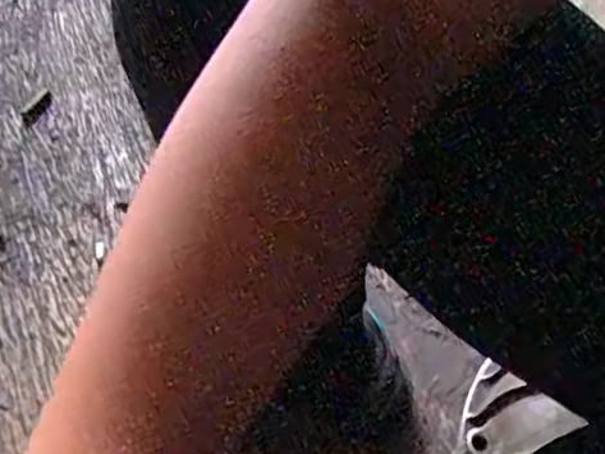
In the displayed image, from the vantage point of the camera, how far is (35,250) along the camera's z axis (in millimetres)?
757

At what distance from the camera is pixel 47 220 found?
0.78 meters

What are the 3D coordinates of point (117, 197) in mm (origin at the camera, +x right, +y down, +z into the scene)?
(-211, -35, 802)

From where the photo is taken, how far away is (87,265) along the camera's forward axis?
0.74m

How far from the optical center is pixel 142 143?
844mm

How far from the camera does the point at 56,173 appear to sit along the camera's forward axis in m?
0.82

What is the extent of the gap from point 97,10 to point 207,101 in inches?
32.35

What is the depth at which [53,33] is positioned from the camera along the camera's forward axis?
3.134 ft

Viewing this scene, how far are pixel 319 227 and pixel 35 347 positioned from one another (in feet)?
1.59

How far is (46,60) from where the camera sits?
929mm

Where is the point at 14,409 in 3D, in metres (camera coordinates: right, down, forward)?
(-0.262, 0.164, 0.660)

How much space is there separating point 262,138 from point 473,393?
18.36 inches

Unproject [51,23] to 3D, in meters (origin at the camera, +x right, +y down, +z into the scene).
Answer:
(-0.352, -0.285, 0.962)

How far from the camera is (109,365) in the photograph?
0.787 ft

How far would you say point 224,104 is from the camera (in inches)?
10.01
